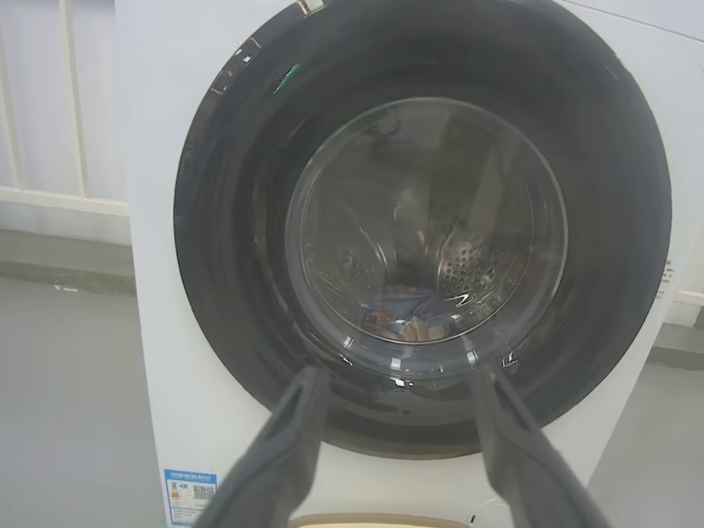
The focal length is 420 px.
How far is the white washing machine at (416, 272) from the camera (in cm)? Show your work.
Physical span ≈ 58.3 cm
Opposite edges: (136, 272), (680, 272)
Apparent span = 680 − 136 = 544 px
Depth = focal length × physical span / apparent span = 420 × 58.3 / 544 = 45.0 cm
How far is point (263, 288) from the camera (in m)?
0.426
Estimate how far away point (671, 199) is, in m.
0.395
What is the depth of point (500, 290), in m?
0.472
